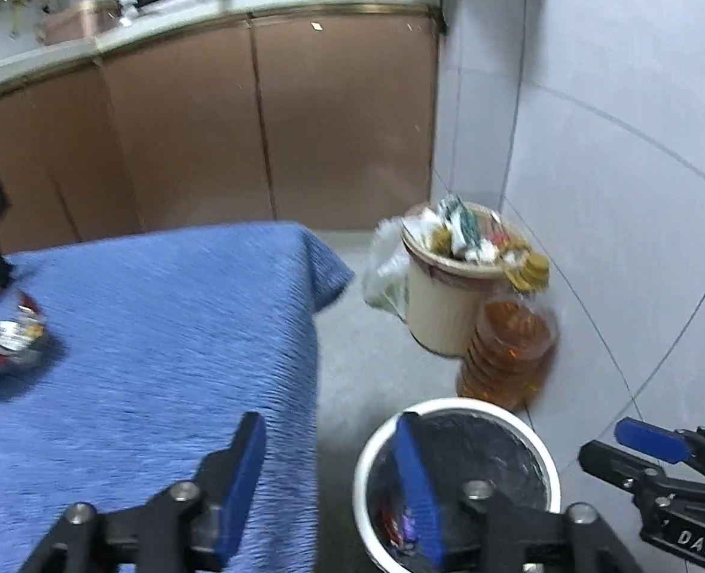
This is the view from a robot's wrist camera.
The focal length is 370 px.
Tell me how much more distant the surface at column 615, row 219 is than the surface at column 241, row 492. A rough figure will do.
=> I'd say 36 cm.
Which is closer to the camera if you compare the blue-covered bench seen at column 145, row 341 and the surface at column 87, row 291?
=> The blue-covered bench seen at column 145, row 341, by the look of it.
Which is closer: the surface at column 641, row 317, the red-and-silver packet seen at column 15, row 344?
=> That's the red-and-silver packet seen at column 15, row 344.
I want to know how far the surface at column 548, row 76 is from the camera. A rough figure will do.
=> Depth: 55 cm.
Would you say the surface at column 484, row 237 lies more than 190 cm from where the camera is?
=> No.
